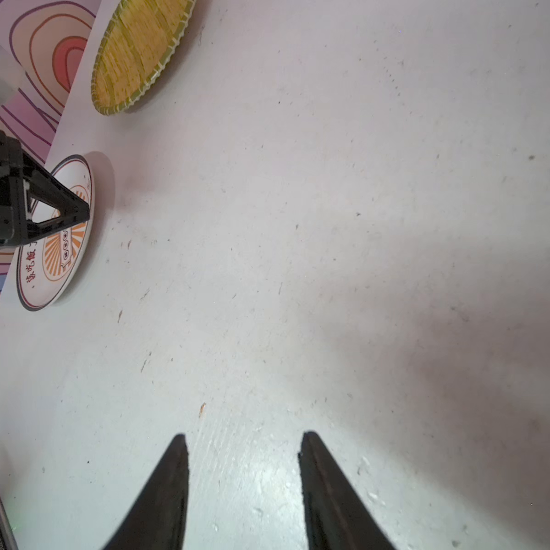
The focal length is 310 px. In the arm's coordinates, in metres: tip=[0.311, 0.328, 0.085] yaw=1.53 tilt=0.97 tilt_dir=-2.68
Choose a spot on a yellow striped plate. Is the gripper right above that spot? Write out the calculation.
Yellow striped plate: at (148, 24)
Going straight down, the gripper lands at: (258, 453)
Error right in the picture ≈ -0.168 m
Error up in the picture ≈ 0.384 m
Picture right, in the arm's axes = (cos(yaw), sin(yaw)) = (cos(1.53), sin(1.53)) = (0.041, 0.999)
Picture up, in the arm's axes = (-sin(yaw), cos(yaw)) = (-0.999, 0.041)
Move = error right × picture right + error up × picture up = -0.168 × (0.041, 0.999) + 0.384 × (-0.999, 0.041) = (-0.391, -0.152) m
Goal = tip + move = (0.311, 0.328) + (-0.391, -0.152) = (-0.080, 0.176) m
Distance to move = √((-0.391)² + (-0.152)²) = 0.420 m
Lined up (within 0.02 m)? 0.420 ≥ 0.02, so no
